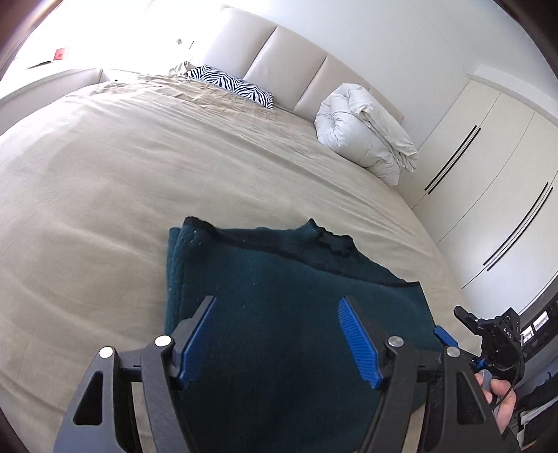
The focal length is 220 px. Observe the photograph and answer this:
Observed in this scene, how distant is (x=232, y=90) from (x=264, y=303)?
1.321 m

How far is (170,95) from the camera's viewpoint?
563 millimetres

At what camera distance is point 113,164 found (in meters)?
0.220

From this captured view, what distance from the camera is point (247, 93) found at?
1.152 meters

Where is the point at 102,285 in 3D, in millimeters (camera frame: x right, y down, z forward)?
(-143, 44, 125)

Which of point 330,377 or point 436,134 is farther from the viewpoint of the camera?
point 436,134

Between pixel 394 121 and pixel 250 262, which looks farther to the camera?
pixel 394 121

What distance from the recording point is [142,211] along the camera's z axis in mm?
202

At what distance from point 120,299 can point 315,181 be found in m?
0.531

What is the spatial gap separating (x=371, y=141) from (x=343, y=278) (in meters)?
1.068

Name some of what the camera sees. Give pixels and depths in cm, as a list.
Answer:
- rolled white duvet (367, 132): 106.0 cm
- padded headboard (279, 58): 124.8 cm
- zebra-print pillow (231, 84): 111.8 cm
- beige bed (121, 173): 21.9 cm
- dark teal knitted garment (279, 279): 22.1 cm

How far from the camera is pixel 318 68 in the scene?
1316mm

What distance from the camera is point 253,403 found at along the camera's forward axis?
120mm

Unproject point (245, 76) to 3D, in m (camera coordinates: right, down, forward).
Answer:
(-0.244, -1.119, 1.300)

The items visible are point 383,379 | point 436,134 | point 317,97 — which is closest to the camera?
point 383,379

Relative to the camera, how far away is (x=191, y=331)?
7.9 centimetres

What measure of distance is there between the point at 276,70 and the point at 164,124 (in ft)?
4.415

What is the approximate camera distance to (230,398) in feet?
0.378
